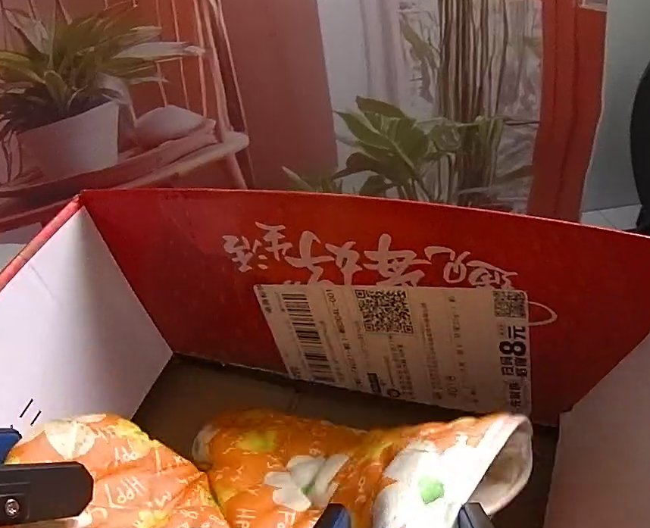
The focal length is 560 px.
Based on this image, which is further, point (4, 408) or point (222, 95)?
point (222, 95)

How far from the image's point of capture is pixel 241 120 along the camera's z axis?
28.71 inches

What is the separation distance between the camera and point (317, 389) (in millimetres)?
313

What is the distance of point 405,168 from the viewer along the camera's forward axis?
790mm

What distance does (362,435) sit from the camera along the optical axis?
266 mm

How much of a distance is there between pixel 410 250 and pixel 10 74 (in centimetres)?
63.2

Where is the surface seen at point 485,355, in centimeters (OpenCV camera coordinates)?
(7.3, 4.1, 24.9)

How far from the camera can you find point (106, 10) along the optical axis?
1.978 feet

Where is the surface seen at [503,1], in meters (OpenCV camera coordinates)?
(0.212, -0.350, 0.655)

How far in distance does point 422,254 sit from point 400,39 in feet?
1.747

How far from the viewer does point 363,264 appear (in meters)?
0.248

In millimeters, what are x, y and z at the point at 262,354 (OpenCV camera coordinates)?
(-35, 50, 312)

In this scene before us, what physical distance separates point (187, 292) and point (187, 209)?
54 mm

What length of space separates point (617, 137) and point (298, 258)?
1115 mm

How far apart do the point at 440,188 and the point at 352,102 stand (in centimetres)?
18.7

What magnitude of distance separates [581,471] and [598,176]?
1.135 m

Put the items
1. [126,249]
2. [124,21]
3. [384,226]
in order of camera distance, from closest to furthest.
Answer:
[384,226], [126,249], [124,21]

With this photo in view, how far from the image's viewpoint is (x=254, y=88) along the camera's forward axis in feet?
2.312

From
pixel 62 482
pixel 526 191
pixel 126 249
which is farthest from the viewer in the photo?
pixel 526 191

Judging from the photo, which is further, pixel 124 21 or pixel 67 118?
pixel 67 118

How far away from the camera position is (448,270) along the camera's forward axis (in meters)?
0.231

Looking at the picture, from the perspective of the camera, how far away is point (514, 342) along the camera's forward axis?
9.40 inches

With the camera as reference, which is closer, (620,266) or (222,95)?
(620,266)
